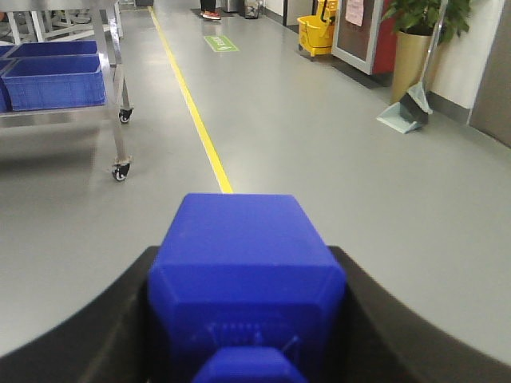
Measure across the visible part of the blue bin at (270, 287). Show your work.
Real size ≈ 4.6 cm
Opposite edges: (148, 287), (343, 287)
Size in the image = 343 - 148 = 195 px
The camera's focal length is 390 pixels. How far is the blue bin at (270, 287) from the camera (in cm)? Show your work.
Distance from the camera = focal length · real size / size in the image = 390 · 4.6 / 195 = 9.2 cm
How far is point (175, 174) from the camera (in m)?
2.059
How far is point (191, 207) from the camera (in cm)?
12.1
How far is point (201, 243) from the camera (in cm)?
10.2
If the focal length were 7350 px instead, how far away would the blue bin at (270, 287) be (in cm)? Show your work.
Distance from the camera = focal length · real size / size in the image = 7350 · 4.6 / 195 = 173.4 cm
